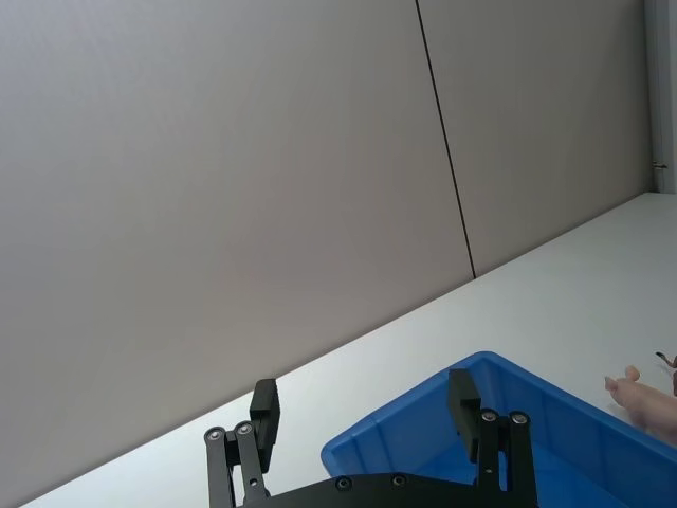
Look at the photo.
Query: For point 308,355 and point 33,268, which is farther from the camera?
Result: point 308,355
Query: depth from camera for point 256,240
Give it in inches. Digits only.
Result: 21.8
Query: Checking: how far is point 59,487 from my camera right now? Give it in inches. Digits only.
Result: 20.5
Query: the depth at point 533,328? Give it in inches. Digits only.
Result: 21.4
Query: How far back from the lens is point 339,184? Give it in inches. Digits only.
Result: 22.8
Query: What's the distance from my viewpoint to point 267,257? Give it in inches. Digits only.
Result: 22.1
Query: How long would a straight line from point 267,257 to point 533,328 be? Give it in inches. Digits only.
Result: 14.4
